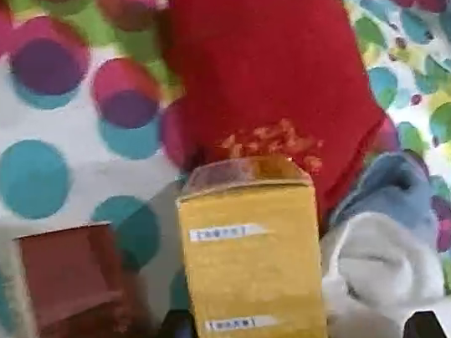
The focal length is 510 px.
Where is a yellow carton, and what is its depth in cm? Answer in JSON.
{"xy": [246, 215], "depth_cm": 11.3}
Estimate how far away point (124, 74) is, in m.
0.165
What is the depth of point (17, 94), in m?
0.140
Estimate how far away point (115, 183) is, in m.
0.157
